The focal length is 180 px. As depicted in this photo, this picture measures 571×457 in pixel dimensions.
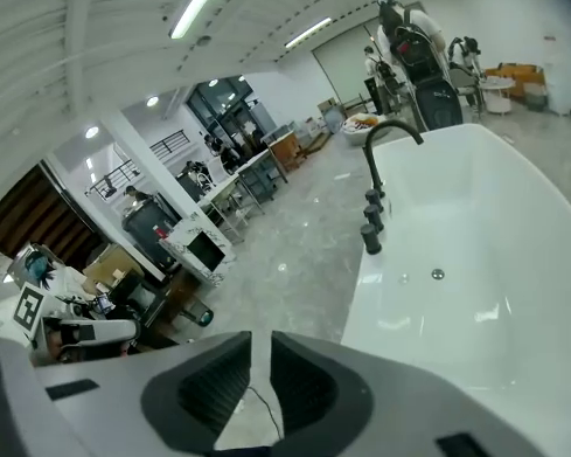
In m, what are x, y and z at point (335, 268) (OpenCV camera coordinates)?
(0.376, 0.288, 1.279)

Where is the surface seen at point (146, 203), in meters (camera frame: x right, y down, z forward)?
(-1.896, -0.387, 1.998)

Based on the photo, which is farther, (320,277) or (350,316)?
(320,277)

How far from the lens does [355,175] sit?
227.1 centimetres

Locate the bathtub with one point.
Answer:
[492, 263]

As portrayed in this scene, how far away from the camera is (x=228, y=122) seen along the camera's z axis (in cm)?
674.9

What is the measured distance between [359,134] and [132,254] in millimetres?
4047

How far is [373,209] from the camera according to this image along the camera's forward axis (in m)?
0.54

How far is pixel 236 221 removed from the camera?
8.617ft

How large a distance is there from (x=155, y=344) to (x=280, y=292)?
3.696ft

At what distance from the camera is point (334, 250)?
142.6 centimetres

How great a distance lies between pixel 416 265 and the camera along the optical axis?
0.41m

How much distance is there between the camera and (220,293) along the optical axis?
5.763ft

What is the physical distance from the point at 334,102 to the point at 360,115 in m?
2.44

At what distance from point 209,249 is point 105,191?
751.3cm

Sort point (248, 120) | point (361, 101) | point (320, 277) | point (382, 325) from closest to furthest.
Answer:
point (382, 325)
point (320, 277)
point (361, 101)
point (248, 120)

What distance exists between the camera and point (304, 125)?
5.58 m

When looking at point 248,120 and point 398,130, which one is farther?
point 248,120
